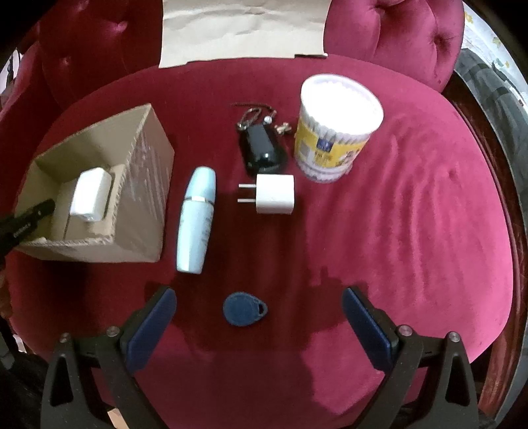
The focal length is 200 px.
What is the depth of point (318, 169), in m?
0.16
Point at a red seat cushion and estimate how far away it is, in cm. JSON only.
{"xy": [412, 214], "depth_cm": 17.5}
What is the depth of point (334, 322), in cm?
14.7
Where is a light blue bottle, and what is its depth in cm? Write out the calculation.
Pixel: (197, 219)
Opposite edges: (179, 217), (212, 222)
Apparent size = sqrt((212 - 179)^2 + (222 - 217)^2) = 33 px
True size ≈ 2.7 cm
Depth = focal length * true size / apparent size = 200 * 2.7 / 33 = 16.4 cm
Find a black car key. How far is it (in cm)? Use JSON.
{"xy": [262, 150], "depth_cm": 15.7}
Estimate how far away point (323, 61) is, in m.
0.25
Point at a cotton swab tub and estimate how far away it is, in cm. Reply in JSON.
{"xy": [337, 129], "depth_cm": 11.2}
